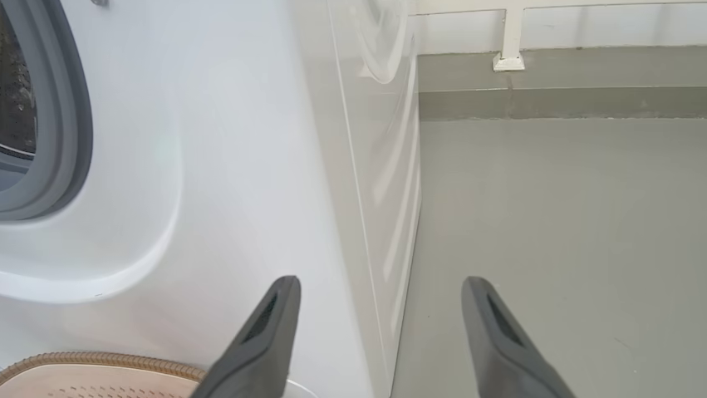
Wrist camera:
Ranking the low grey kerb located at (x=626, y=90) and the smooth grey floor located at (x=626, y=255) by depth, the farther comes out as the low grey kerb.
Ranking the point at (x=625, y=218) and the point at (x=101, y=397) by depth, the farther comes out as the point at (x=625, y=218).
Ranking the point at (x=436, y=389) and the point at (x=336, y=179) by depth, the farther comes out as the point at (x=436, y=389).
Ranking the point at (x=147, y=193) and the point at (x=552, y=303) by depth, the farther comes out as the point at (x=552, y=303).
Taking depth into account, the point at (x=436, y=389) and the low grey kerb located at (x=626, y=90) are 0.75 metres apart.
